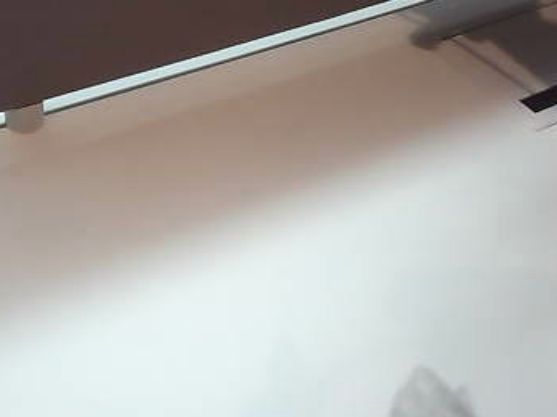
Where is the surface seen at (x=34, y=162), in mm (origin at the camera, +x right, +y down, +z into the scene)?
(-143, -26, 414)

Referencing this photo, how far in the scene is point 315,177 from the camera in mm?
446

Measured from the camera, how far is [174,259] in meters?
0.39

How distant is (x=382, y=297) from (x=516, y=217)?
0.11 meters

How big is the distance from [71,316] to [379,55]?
30.6cm

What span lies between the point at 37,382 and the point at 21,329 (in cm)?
2.9

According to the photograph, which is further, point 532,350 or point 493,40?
point 493,40

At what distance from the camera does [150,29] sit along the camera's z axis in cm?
41.8

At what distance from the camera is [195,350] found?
354 millimetres

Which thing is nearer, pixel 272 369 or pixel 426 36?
pixel 272 369

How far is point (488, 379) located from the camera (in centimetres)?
37.5

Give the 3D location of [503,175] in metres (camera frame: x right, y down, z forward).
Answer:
(0.140, -0.021, 0.475)

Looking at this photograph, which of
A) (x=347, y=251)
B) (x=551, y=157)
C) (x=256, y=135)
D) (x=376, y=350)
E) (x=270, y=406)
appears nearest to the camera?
(x=270, y=406)

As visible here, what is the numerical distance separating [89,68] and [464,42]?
30.0cm

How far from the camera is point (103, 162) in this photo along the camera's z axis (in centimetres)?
42.4

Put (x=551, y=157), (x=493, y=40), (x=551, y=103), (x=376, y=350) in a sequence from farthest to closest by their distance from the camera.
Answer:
(x=493, y=40)
(x=551, y=103)
(x=551, y=157)
(x=376, y=350)

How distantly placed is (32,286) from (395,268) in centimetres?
19.4

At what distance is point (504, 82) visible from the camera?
54.3cm

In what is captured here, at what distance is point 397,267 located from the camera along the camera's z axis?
1.348 ft

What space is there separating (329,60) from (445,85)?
0.08 meters

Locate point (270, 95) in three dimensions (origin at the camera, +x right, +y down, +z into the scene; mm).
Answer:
(-5, -77, 491)

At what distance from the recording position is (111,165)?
1.387ft

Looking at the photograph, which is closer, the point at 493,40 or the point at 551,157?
the point at 551,157
